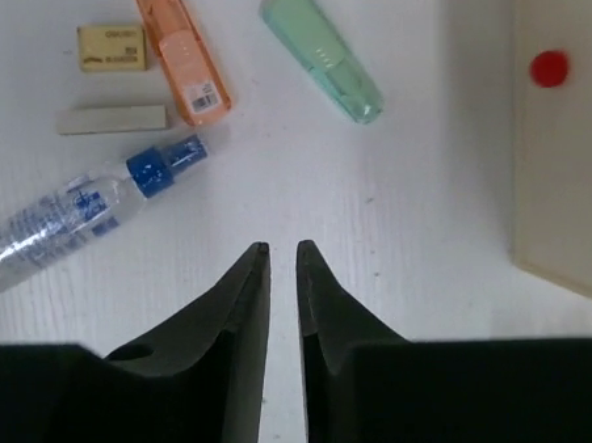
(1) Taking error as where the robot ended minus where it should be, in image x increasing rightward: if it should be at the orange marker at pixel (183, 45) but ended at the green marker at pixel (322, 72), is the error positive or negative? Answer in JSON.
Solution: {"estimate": "positive"}
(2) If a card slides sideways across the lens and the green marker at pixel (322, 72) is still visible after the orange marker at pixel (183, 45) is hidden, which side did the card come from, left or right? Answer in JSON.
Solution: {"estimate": "left"}
